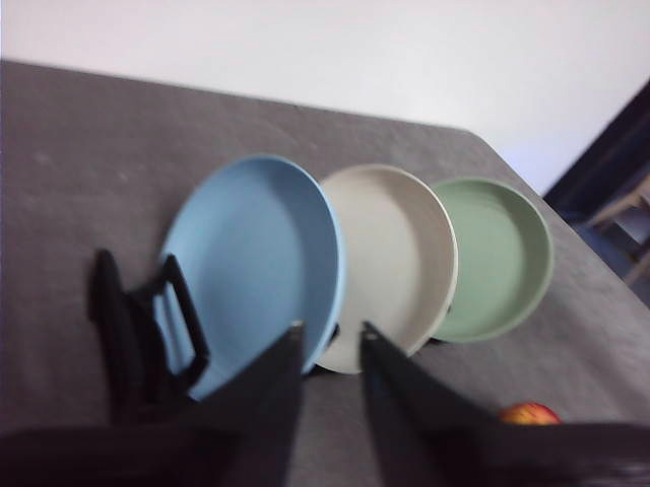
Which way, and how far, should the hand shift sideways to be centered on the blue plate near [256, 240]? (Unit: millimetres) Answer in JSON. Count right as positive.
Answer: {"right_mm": -65}
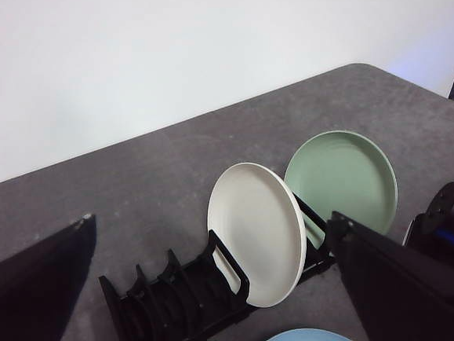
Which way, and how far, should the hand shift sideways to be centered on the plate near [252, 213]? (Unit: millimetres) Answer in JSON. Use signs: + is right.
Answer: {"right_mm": 60}
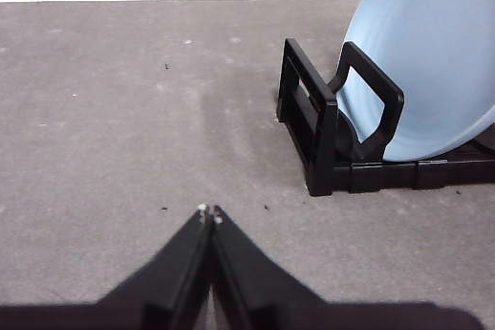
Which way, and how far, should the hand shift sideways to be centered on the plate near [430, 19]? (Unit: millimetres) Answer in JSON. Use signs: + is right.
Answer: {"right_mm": 177}
